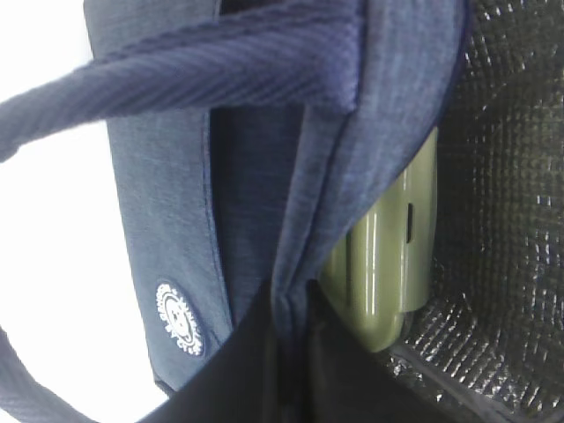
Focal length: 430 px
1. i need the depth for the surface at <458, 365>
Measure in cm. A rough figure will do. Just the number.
24
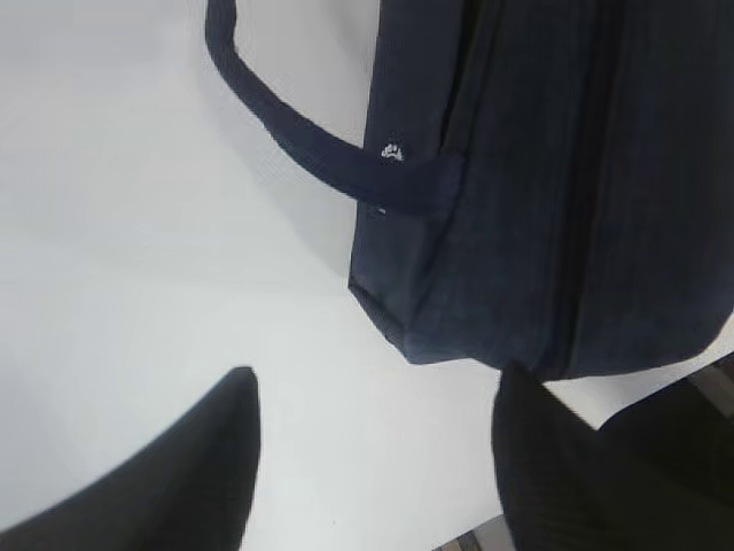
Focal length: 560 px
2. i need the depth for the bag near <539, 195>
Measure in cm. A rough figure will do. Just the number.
18
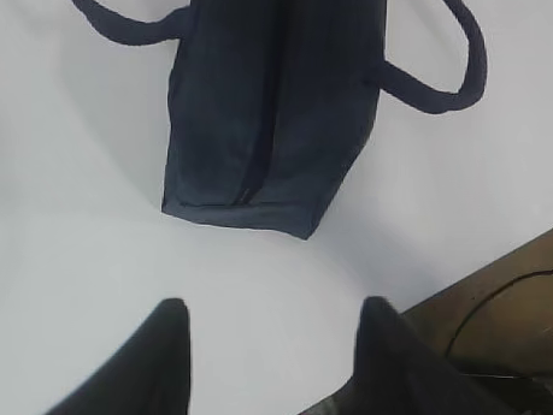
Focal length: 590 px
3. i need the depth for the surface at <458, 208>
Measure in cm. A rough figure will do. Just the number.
52
